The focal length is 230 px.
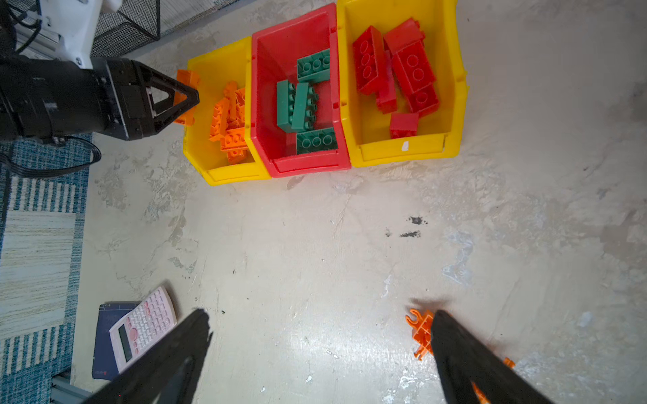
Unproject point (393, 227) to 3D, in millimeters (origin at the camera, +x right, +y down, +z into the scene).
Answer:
(96, 34, 296)

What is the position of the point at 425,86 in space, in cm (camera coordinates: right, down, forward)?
(12.1, -12.1, 26.1)

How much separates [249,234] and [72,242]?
0.557m

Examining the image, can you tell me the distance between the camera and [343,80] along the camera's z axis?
25.5cm

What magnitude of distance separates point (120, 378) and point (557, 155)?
0.371 meters

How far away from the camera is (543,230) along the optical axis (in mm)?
242

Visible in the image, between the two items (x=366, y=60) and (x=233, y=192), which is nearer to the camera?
(x=366, y=60)

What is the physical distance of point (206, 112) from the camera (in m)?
0.371

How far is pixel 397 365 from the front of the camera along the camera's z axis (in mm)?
278

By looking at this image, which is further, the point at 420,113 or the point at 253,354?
the point at 253,354

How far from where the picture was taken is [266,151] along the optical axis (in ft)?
1.018

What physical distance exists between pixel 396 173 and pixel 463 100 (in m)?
0.109

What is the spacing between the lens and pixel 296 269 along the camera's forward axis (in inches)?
13.30

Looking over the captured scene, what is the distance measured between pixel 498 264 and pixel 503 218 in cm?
4.8

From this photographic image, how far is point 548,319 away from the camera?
9.20 inches

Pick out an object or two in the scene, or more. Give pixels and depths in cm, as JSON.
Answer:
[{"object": "pink calculator", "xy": [142, 327], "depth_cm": 41.0}]

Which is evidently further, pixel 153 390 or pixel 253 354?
pixel 253 354

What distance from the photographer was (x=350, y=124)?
0.837 ft
